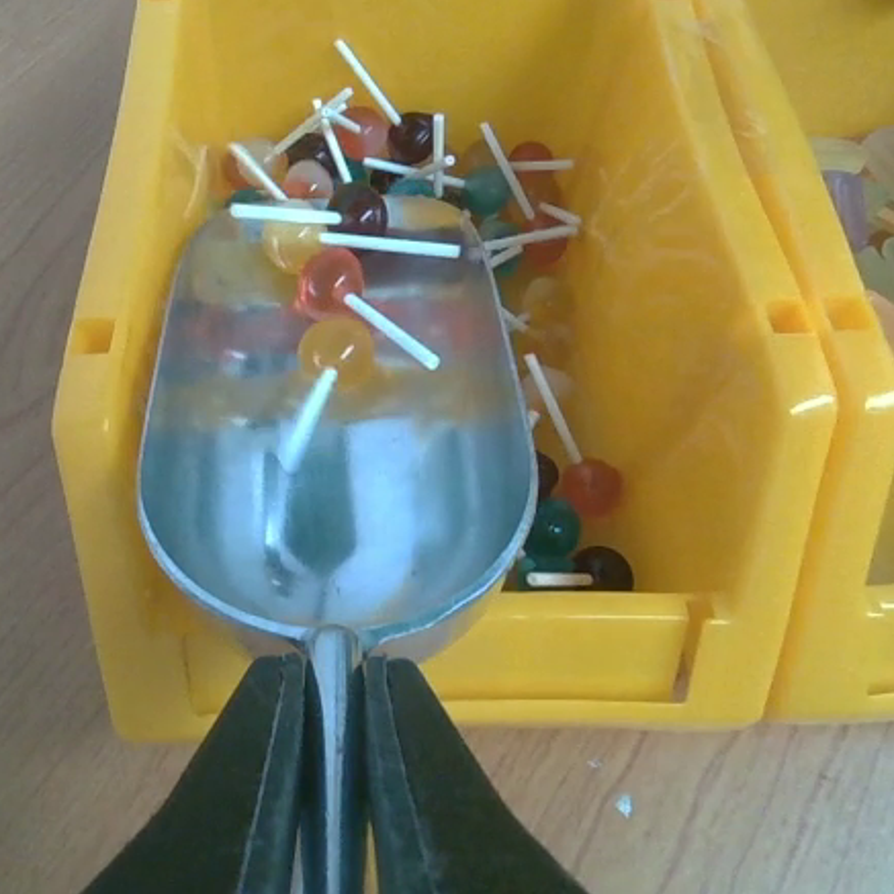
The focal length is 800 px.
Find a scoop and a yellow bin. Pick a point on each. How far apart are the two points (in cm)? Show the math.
Scoop: pixel (348, 557), depth ~ 11.3 cm
Yellow bin: pixel (557, 35), depth ~ 20.5 cm
Offset across the image ~ 13.2 cm
Depth offset = 20.5 - 11.3 = 9.2 cm
Distance = sqrt(offset across the image**2 + depth offset**2) = sqrt(13.2**2 + 9.2**2) = 16.1 cm
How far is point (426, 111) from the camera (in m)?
0.228
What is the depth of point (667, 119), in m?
0.160
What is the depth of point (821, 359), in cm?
12.3
